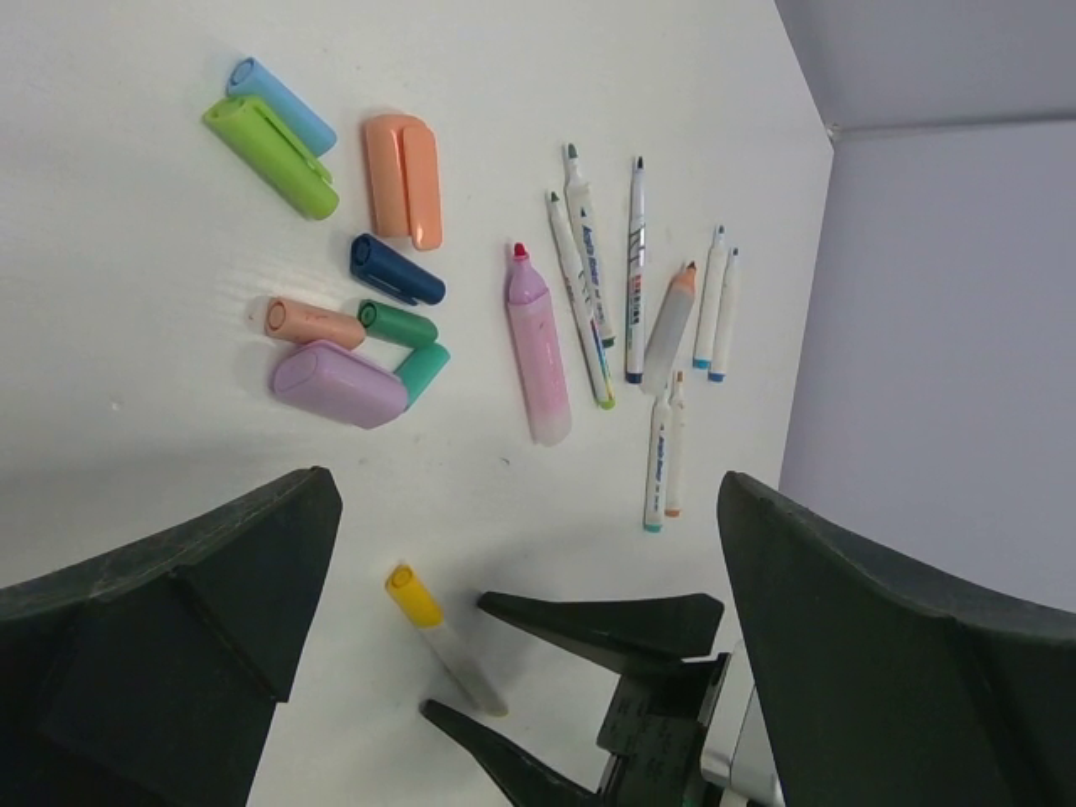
the pink highlighter physical width = 0.8 inches
the yellow cap located at (x=406, y=587) vs the dark blue cap located at (x=379, y=268) farther = the yellow cap
camera-to-pink highlighter distance = 11.7 inches
Distance (the dark blue cap located at (x=379, y=268), the green cap located at (x=387, y=323)) = 0.8 inches
